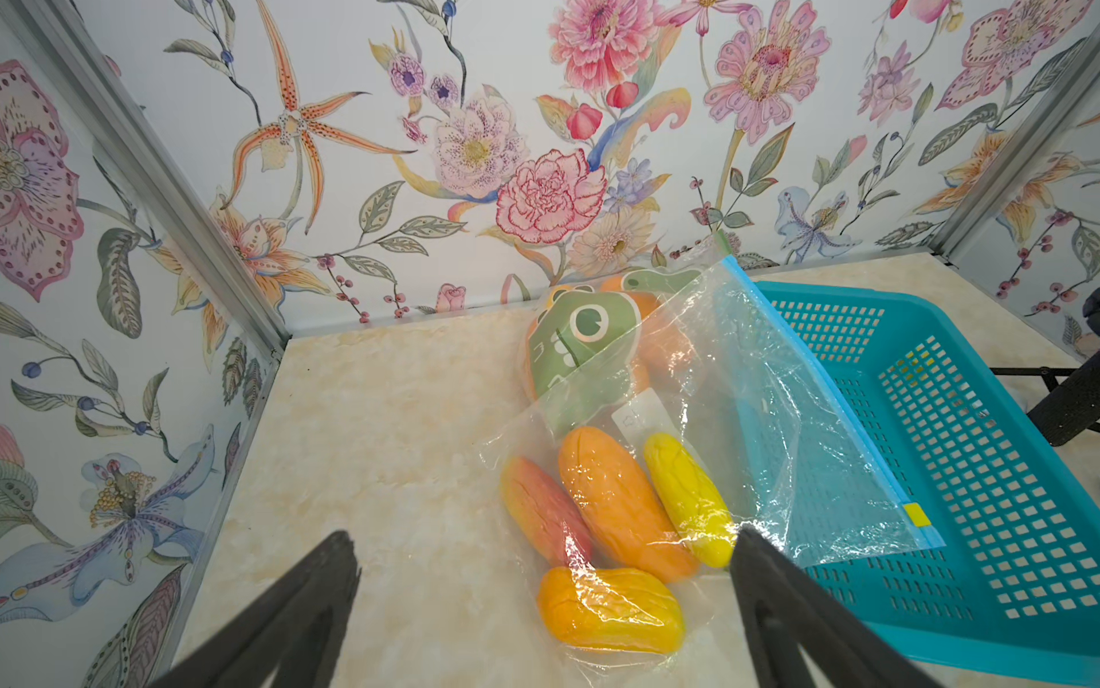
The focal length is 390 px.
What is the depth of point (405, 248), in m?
0.547
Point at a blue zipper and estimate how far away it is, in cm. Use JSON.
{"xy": [833, 394], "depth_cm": 32.0}
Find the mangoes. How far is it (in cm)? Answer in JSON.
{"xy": [620, 500], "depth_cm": 34.8}
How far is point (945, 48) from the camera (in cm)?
50.2
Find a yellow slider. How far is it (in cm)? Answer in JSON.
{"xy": [916, 512], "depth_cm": 26.4}
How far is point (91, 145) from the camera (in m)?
0.378
